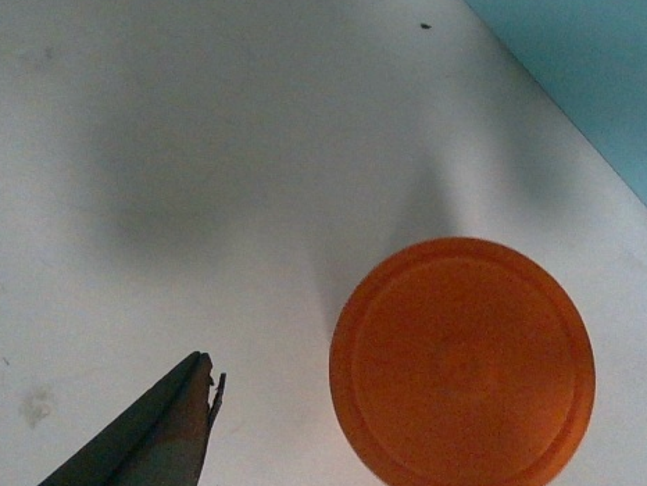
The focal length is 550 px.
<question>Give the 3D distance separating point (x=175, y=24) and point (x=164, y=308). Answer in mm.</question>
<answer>99 mm</answer>
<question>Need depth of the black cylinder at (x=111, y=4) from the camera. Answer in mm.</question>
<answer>not in frame</answer>
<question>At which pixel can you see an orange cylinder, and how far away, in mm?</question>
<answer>(x=463, y=374), 88 mm</answer>
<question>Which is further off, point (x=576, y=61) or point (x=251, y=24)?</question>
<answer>point (x=251, y=24)</answer>
